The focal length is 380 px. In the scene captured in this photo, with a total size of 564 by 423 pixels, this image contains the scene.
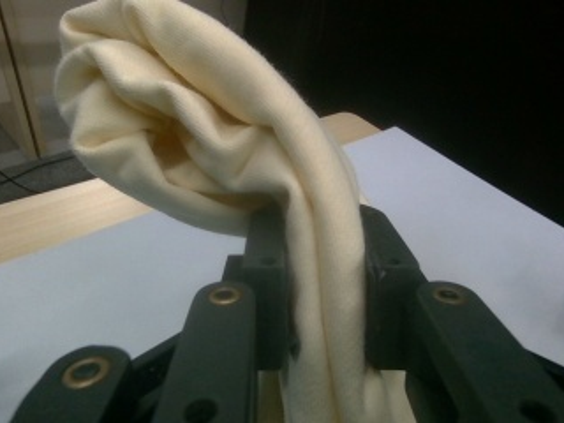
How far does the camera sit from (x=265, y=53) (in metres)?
1.495

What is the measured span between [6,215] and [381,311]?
1.378 ft

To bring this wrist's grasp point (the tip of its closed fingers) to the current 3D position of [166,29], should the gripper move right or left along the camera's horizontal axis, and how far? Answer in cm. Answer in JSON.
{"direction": "left", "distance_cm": 3.4}

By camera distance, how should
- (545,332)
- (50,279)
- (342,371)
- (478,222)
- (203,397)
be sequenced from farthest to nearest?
(478,222)
(545,332)
(50,279)
(342,371)
(203,397)

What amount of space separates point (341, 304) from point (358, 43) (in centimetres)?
136.7

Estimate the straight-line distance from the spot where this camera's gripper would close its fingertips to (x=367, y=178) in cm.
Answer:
43.1

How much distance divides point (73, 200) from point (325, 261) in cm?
40.6

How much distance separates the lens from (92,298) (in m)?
0.309

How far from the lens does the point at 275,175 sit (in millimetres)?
87

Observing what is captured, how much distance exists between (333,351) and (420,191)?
1.610 ft

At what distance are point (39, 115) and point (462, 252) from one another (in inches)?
56.83

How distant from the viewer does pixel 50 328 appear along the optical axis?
0.285m

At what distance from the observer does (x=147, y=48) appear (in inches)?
3.48

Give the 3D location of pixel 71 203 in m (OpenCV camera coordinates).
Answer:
(-0.227, -0.009, 0.408)

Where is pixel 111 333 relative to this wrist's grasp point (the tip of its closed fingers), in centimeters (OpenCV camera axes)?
(-13.9, 8.7, 17.8)

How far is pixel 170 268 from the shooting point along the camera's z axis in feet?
1.141

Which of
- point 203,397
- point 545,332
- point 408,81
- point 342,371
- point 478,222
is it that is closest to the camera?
point 203,397

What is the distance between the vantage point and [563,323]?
39.6 cm

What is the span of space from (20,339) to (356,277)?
0.293m

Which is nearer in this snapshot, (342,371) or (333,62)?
(342,371)

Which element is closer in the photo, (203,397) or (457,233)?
(203,397)

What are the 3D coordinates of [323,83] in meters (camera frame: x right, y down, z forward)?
(0.161, -0.497, 1.486)

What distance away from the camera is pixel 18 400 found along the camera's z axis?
0.805 feet

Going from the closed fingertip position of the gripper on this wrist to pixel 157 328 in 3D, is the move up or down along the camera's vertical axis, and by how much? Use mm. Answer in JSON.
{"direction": "down", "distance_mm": 86}

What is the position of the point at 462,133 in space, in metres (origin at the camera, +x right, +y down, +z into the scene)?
(0.487, -0.211, 1.030)

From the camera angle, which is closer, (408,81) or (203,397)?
(203,397)

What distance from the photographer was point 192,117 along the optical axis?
8.2 cm
